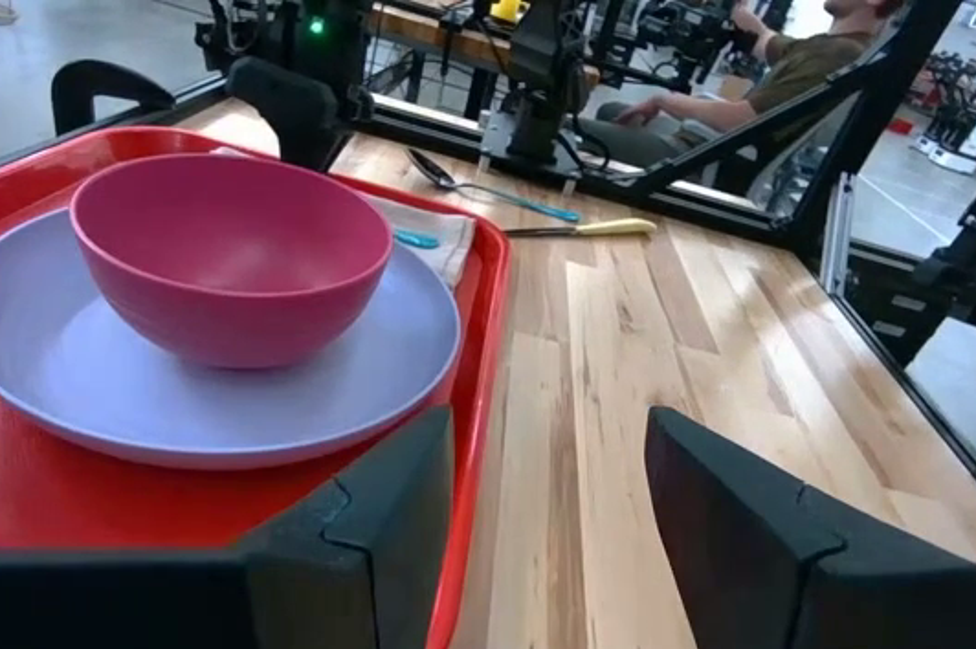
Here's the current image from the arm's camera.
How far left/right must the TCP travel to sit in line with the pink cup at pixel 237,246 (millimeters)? 174 millimeters to the left, approximately.
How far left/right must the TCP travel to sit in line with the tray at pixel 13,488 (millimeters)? 212 millimeters to the left, approximately.
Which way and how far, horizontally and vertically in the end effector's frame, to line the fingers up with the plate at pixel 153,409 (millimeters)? It's 182 millimeters to the left and 77 millimeters down in the gripper's frame.
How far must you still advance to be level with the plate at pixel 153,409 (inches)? Something like 6.3 inches.
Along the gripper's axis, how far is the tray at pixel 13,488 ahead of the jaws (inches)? Close to 4.3 inches.
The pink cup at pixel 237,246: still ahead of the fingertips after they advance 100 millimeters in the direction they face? Yes
